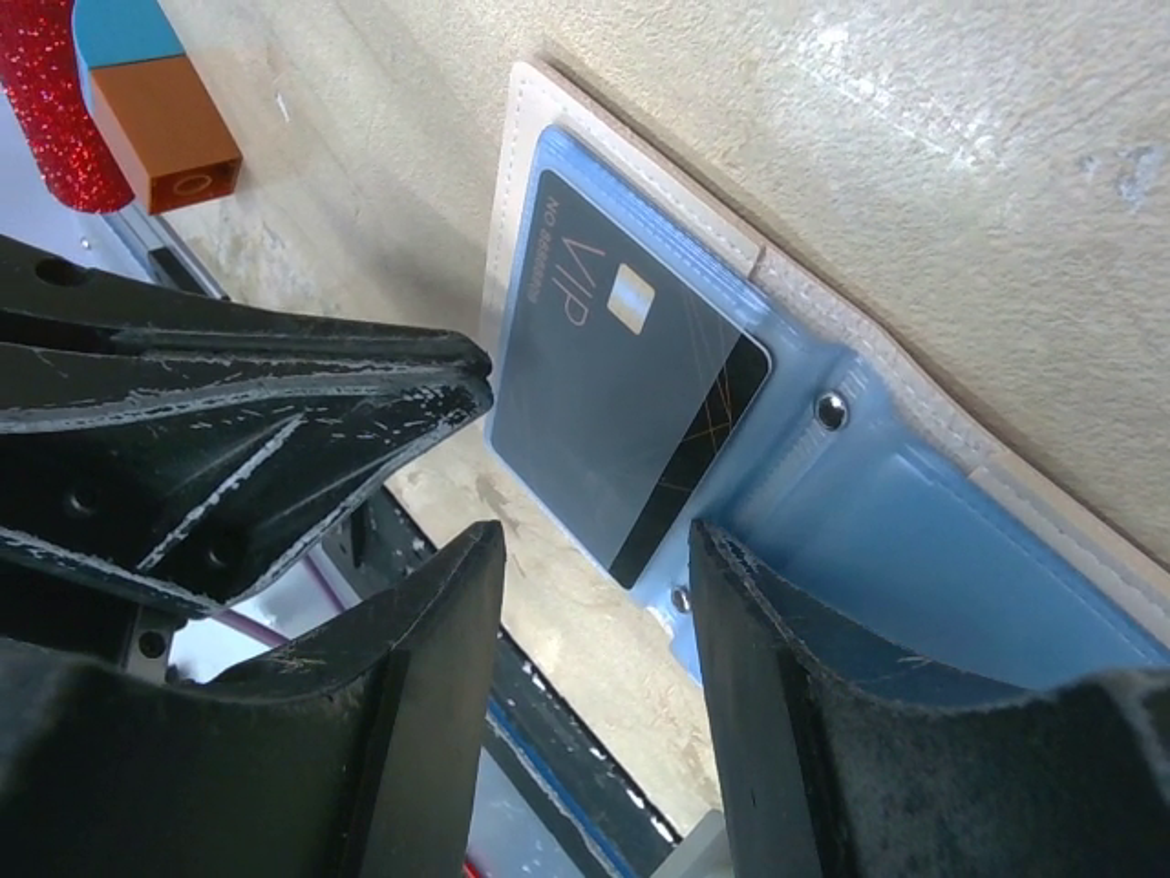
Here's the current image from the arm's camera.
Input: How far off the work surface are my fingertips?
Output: The drop is 2.1 centimetres.
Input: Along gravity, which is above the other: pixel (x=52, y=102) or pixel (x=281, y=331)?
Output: Pixel (x=281, y=331) is higher.
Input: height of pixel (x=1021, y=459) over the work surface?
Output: It's 0.0 centimetres up.
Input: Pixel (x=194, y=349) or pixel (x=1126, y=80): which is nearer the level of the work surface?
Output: Pixel (x=1126, y=80) is lower.
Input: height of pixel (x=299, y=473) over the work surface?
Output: It's 5.8 centimetres up.
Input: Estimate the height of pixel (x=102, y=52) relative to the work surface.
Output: Its height is 2.5 centimetres.
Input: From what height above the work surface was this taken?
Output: It's 9.2 centimetres up.
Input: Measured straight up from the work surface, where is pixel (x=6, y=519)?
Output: It's 10.5 centimetres up.
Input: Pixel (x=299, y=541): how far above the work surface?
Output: Its height is 6.3 centimetres.
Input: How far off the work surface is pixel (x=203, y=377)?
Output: It's 6.8 centimetres up.
